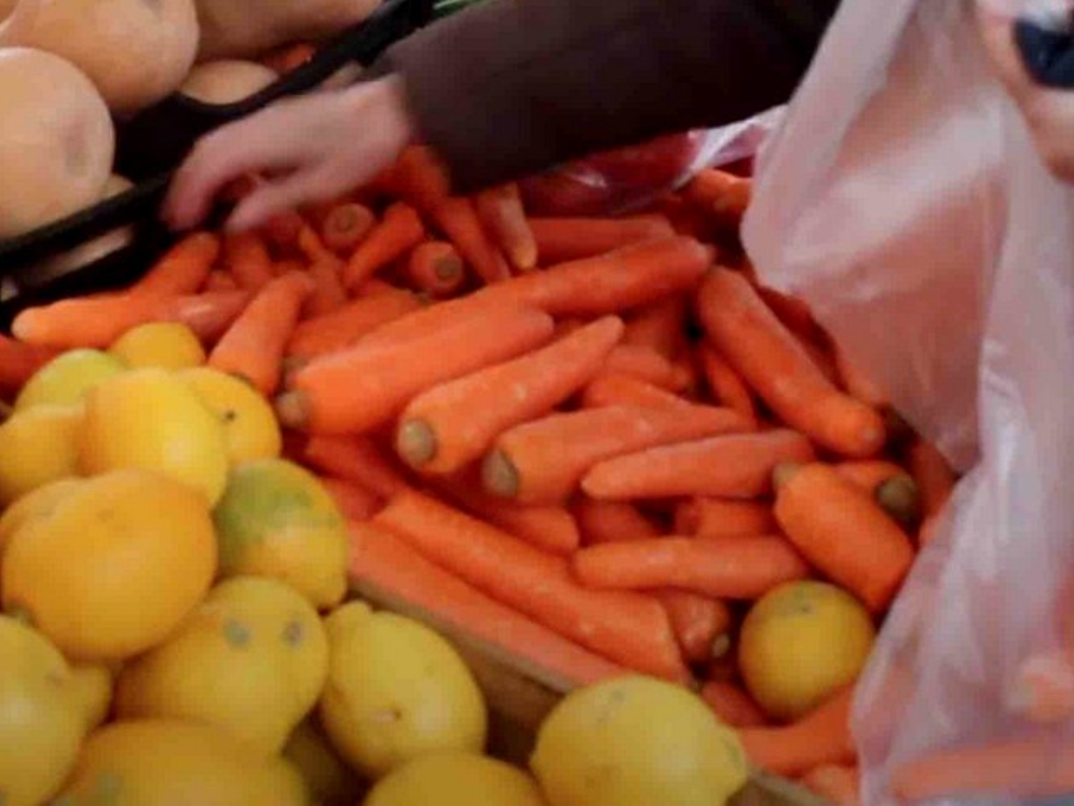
What's the distance between the spot at <29, 168> and the carrot at <538, 584>? I need it in cm. Just the number. 42
Any idea how far the spot at <655, 506> is from the black plastic crate at <134, 162>? I need it in cm. Just the number. 47
How far does the black plastic crate at <134, 162> lie from the point of view of this shot? I need it in cm. Just the number. 170
Camera distance of the carrot at <538, 584>? I need it in cm. Just the number. 136
Give the depth of the spot at <29, 168> relative to the camera. I need it in cm. Just the number. 153
Is the camera more than 73 centimetres away from the spot at <655, 506>? (Y/N) Y
What's the z-distance of the spot at <837, 608> from the camera? I need it in cm. Just the number. 130
